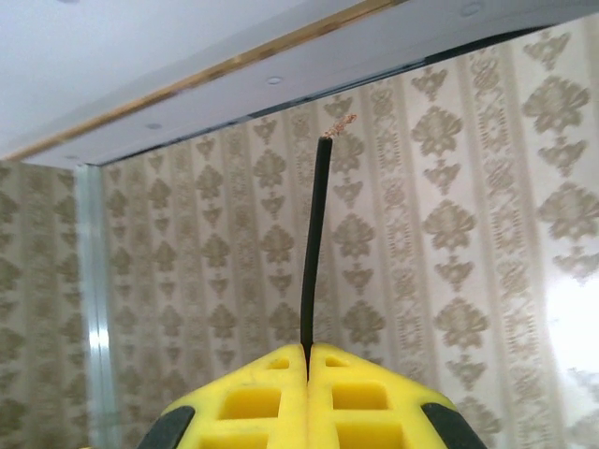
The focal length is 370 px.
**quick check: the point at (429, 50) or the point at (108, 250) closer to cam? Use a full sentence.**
Comparing how far the point at (429, 50) and the point at (108, 250) are from the camera, the nearer is the point at (108, 250).

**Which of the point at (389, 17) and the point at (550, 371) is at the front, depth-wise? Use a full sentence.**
Out of the point at (389, 17) and the point at (550, 371), closest to the camera is the point at (550, 371).

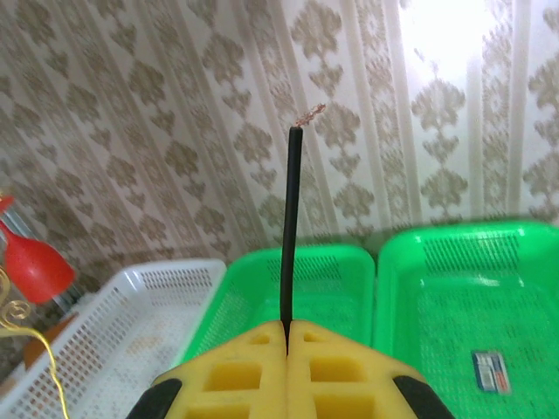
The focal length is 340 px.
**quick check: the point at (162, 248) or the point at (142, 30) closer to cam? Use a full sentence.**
Comparing how far the point at (162, 248) and the point at (142, 30) are from the camera, the nearer is the point at (142, 30).

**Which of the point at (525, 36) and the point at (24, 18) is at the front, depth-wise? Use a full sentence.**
Out of the point at (525, 36) and the point at (24, 18), closest to the camera is the point at (525, 36).

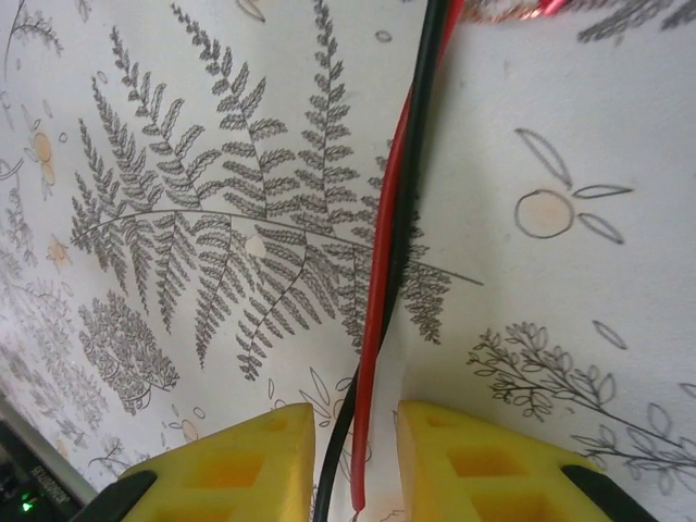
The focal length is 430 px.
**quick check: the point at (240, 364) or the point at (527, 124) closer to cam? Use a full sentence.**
Comparing how far the point at (240, 364) and the point at (527, 124) are from the camera, the nearer is the point at (527, 124).

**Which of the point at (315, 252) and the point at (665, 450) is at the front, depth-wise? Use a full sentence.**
Out of the point at (315, 252) and the point at (665, 450), closest to the camera is the point at (665, 450).

